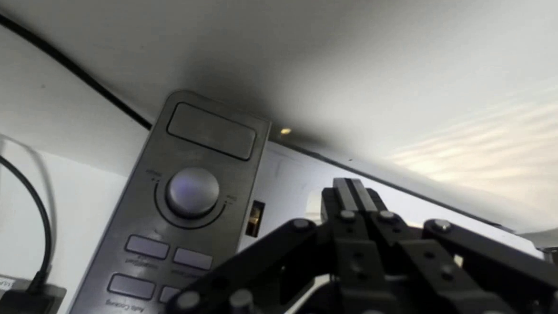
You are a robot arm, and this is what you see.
The z-distance from the camera to the point at column 220, row 40 is 21.2 cm.
The depth of the point at column 290, row 38 is 19.9 cm.
Along the camera's viewing axis, the point at column 473, row 150 is 26.1 cm out.
Measured from the camera, the point at column 397, row 134 is 26.2 cm away.
The range from the camera to the point at column 162, row 166 is 21.3 cm.
The point at column 289, row 23 has a depth from the camera of 18.9 cm.
The image puts the point at column 82, row 249 at a depth of 44.9 cm.
